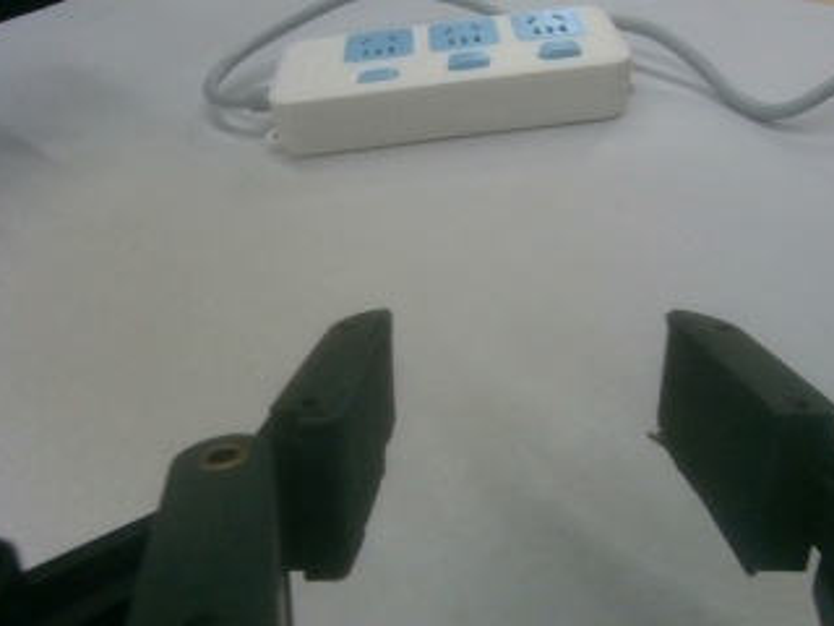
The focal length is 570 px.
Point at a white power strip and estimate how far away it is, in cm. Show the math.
Position in the image: (504, 71)
Endpoints: (272, 101), (629, 57)
Span in the image = √((629 - 272)² + (101 - 57)²) = 360 px
Real span ≈ 16.0 cm
Distance = focal length × real span / span in the image = 570 × 16.0 / 360 = 25.3 cm
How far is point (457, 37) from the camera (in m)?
0.279
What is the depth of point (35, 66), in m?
0.375
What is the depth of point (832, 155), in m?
0.239
